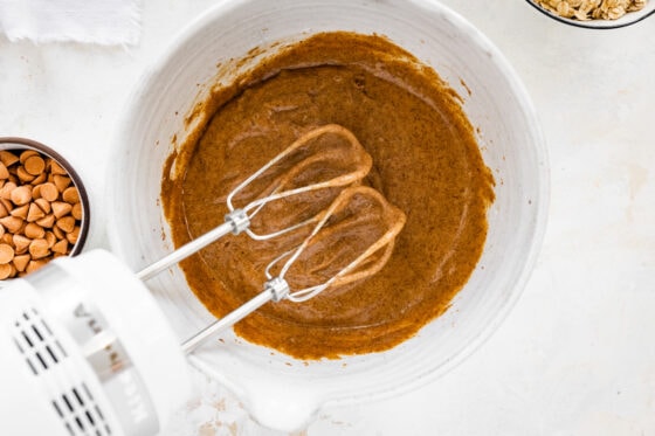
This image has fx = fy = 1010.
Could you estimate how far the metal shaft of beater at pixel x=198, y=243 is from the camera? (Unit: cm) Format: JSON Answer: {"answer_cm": 50.9}
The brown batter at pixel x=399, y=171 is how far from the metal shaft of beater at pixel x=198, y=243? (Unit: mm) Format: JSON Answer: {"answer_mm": 156}
